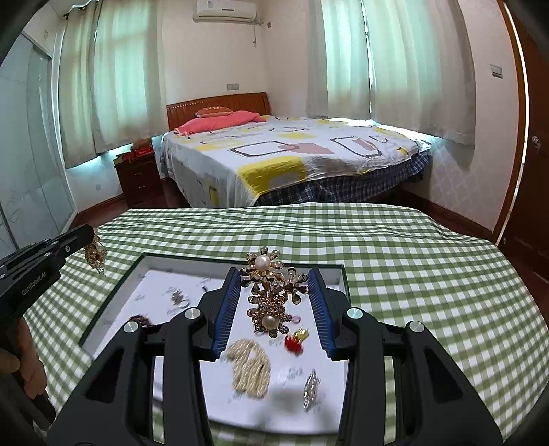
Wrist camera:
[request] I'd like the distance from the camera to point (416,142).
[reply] 114.7 cm.
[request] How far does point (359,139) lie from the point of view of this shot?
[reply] 102.5 cm.
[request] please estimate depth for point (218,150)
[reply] 81.2 cm.
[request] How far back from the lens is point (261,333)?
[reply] 22.7 cm.
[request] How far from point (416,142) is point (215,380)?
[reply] 159.5 cm.
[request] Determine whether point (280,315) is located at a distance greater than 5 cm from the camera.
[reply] Yep.
